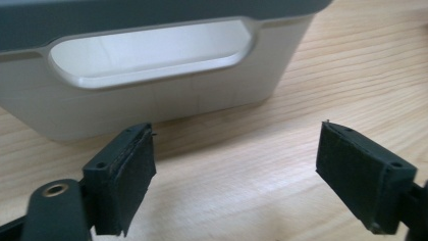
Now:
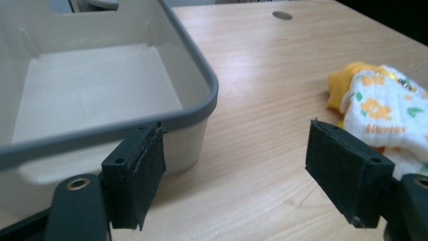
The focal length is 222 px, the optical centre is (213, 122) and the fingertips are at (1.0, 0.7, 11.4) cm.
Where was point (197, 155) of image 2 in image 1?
[273, 87]
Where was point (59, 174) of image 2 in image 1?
[109, 79]
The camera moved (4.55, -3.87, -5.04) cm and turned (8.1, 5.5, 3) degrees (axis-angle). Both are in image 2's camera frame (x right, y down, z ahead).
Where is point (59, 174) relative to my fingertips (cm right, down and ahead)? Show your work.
Same point in image 1: (109, 79)
Lens distortion: small
With the camera's turn undone = (109, 79) rotated by (-8.1, -5.5, -3) degrees = (82, 116)
Shift in y = 116 - 174 = -58 px
Pixels from centre = 116 - 122 = -6 px
Depth = (focal length × move down - pixels from centre × move ahead) / shift = (222 × (-3.87) - (-6) × (-5.04)) / (-58) = (-859.14 - 30.24) / (-58) = -889.38 / (-58) = 15.3 cm
Right of the camera = (x - centre x) × depth / focal length = (59 - 213) × 15.3 / 222 = -10.6 cm
Down from the camera = (y - centre y) × depth / focal length = (174 - 122) × 15.3 / 222 = 3.6 cm
From the fingertips = (right, down, depth) - fingertips = (-10.6, 3.6, 15.3) - (1.0, 0.7, 11.4) = (-11.6, 2.9, 3.9) cm
Would the fingertips close on that exact spot? no
